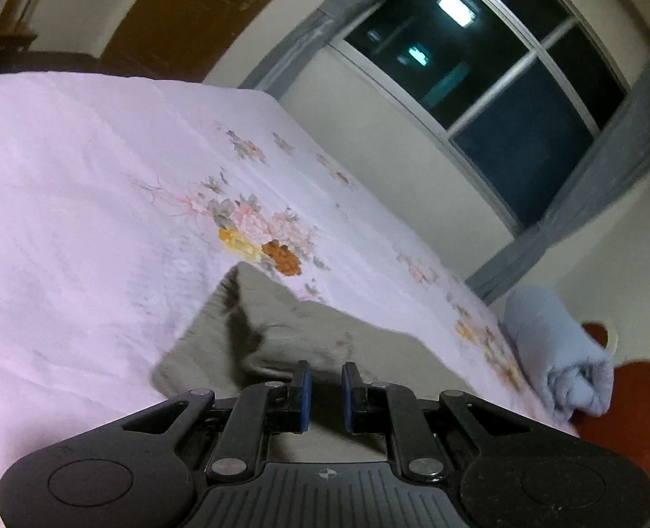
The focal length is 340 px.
**Question:** I'd like the distance from the camera to the rolled light-blue blanket at (x=553, y=352). Give it in m.
**Answer:** 0.982 metres

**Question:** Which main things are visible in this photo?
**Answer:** The photo shows a black gripper, a crumpled grey-beige cloth, a flowered bed covering, a rolled light-blue textile, a window and grey curtains.

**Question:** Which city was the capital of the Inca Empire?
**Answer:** The capital of the Inca Empire was Cusco.

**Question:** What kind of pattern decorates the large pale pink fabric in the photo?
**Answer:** The fabric is decorated with a floral pattern.

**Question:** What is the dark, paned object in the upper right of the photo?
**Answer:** It is a window with a light-coloured frame.

